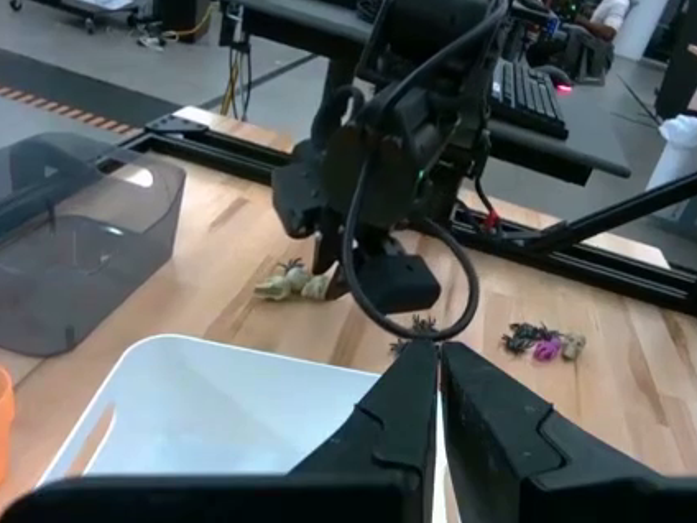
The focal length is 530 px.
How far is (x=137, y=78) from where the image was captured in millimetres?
3414

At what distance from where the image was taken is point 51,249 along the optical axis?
19.76 inches

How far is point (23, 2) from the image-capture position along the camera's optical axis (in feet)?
13.810

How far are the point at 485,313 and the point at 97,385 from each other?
358 mm

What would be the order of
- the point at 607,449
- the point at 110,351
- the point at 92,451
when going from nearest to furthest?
the point at 607,449, the point at 92,451, the point at 110,351

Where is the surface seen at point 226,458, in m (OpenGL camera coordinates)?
(-0.078, -0.126, -0.345)

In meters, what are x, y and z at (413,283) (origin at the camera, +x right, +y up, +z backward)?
(0.049, -0.016, -0.393)

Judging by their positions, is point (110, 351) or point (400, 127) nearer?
point (400, 127)

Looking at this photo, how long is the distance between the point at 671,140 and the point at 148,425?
3.552 meters

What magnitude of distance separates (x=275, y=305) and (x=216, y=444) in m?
0.163

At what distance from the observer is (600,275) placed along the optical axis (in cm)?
63.2

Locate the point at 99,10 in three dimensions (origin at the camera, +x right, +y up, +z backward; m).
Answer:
(-1.766, 1.787, -3.951)

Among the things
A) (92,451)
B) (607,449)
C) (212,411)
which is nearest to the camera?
(607,449)

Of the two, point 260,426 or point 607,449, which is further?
point 260,426

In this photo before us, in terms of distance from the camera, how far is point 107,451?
11.34 inches

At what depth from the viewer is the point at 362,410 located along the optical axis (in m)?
0.074

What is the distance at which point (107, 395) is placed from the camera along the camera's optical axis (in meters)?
0.284

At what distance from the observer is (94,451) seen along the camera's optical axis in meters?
0.289

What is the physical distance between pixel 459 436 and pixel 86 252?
0.497 metres

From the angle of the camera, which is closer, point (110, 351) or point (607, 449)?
point (607, 449)

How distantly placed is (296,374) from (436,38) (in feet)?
0.749

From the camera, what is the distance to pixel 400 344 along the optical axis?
0.476m

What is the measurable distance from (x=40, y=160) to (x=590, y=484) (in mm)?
580
